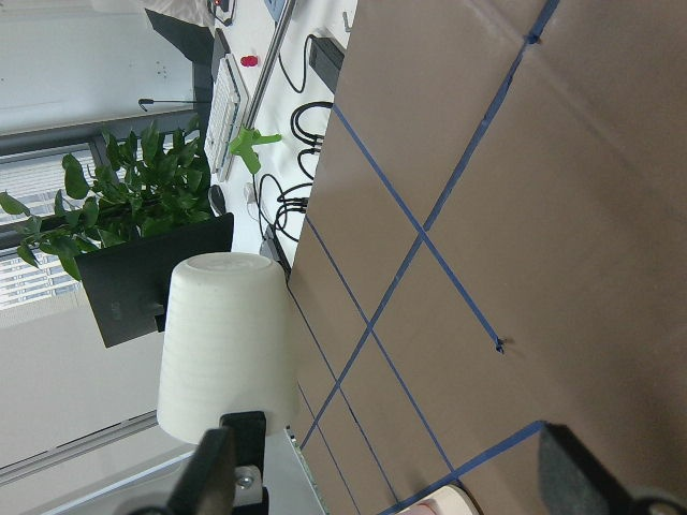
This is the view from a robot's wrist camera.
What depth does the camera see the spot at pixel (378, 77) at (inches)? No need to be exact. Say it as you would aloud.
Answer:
Twenty-three inches.
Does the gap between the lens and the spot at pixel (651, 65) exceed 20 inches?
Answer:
No.
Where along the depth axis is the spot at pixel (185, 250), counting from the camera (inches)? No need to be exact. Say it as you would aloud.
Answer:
Forty-two inches.
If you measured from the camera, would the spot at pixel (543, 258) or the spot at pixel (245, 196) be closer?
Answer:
The spot at pixel (543, 258).
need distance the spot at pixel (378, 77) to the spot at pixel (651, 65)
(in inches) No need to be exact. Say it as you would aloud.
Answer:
Thirteen inches.
